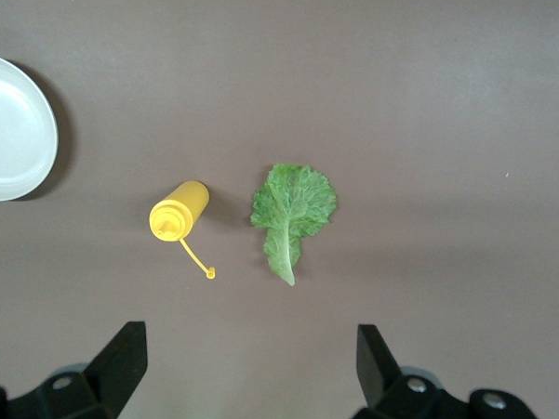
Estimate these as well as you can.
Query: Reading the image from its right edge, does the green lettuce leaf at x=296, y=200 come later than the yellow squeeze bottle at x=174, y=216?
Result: no
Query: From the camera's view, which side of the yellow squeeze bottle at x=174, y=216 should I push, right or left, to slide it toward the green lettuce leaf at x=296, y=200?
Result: left
